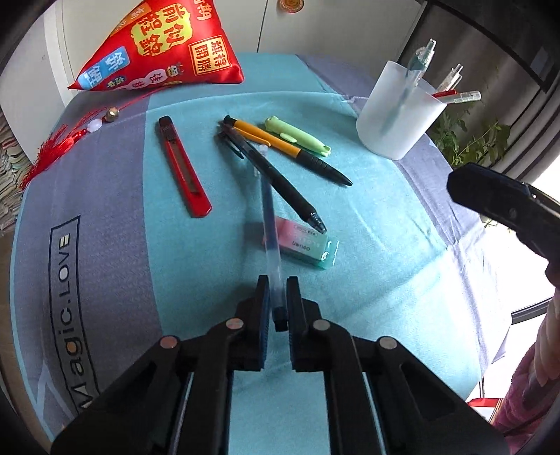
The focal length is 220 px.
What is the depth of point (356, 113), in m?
0.240
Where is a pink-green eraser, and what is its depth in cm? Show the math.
Pixel: (308, 247)
Edges: (276, 234), (336, 254)
Apparent size = √((336 − 276)² + (254 − 234)²) = 63 px
Actual size ≈ 4.0 cm
Distance from the camera = focal length × actual size ÷ apparent size = 220 × 4.0 ÷ 63 = 14.0 cm
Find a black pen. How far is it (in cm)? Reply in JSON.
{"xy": [277, 179], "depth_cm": 13.5}
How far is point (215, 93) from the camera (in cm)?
20.3
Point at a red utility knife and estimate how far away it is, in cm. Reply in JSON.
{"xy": [182, 168], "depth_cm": 14.8}
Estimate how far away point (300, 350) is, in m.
0.069
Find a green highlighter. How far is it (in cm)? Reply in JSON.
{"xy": [298, 137], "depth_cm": 18.1}
